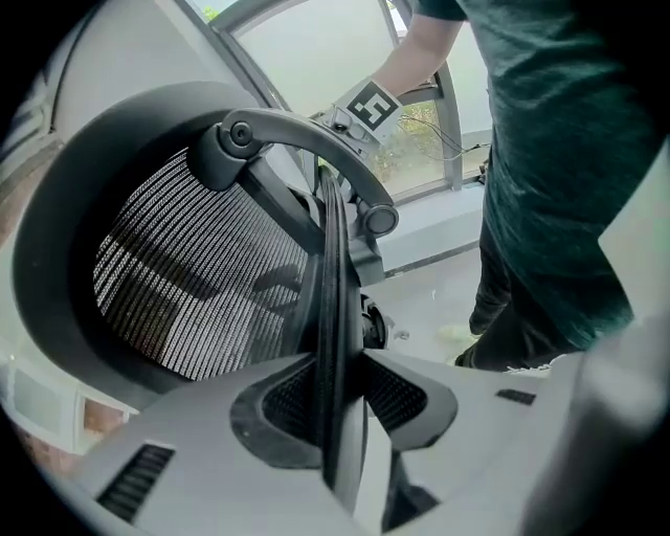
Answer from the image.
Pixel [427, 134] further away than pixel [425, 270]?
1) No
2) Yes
1
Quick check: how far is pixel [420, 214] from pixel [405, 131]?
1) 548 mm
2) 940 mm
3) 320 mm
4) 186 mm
1
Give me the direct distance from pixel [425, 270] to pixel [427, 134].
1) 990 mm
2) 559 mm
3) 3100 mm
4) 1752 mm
1
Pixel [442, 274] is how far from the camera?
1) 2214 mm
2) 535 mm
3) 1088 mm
3
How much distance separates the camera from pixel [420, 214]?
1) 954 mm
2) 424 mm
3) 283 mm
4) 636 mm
1
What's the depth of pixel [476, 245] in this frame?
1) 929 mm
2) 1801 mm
1
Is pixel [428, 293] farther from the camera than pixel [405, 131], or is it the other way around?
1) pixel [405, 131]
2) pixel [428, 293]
2
